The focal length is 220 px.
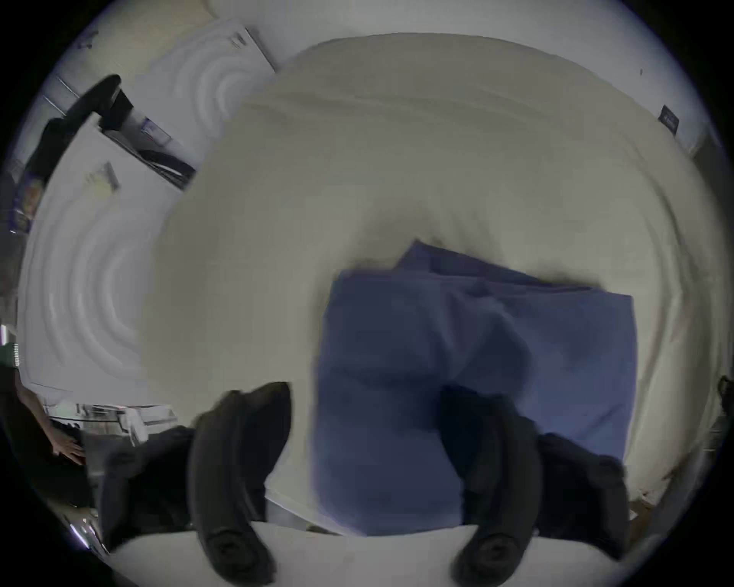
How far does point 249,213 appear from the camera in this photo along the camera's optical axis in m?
0.227

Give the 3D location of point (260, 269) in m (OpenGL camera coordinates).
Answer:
(-0.106, 0.025, -0.196)

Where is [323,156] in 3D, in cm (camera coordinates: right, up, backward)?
(-5.0, 15.7, -21.1)

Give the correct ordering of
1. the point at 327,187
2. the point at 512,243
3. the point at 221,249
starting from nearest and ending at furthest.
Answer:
the point at 512,243 < the point at 327,187 < the point at 221,249

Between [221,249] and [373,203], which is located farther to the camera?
[221,249]

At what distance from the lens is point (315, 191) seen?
19.9 centimetres

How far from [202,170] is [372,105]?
0.434 meters

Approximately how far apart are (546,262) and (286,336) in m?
0.212

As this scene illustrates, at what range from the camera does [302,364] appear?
159 mm

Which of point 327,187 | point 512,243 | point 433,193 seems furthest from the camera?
point 327,187

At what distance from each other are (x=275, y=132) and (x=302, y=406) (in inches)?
15.34

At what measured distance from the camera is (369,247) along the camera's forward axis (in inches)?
6.53

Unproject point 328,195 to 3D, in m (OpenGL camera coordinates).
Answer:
(-0.038, 0.095, -0.192)

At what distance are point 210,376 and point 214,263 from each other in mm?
136

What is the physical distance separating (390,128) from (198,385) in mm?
369

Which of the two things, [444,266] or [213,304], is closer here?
[444,266]

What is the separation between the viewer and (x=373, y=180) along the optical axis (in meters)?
0.181

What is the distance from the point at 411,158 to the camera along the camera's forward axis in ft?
0.580

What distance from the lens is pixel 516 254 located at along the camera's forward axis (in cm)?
13.2

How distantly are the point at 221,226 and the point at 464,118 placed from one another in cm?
32.9

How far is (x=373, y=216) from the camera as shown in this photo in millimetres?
172

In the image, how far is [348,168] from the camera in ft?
0.638

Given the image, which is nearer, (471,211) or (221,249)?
(471,211)
